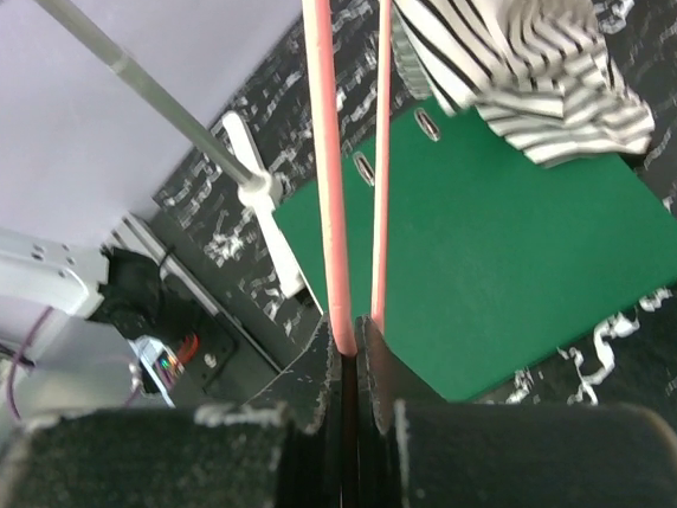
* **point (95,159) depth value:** 75.7 centimetres
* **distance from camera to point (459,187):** 45.1 centimetres
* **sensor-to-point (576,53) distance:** 38.0 centimetres
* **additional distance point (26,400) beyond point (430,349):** 32.3 centimetres
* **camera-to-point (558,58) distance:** 37.7 centimetres
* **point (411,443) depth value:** 3.2 centimetres
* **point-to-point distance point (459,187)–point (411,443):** 44.1 centimetres
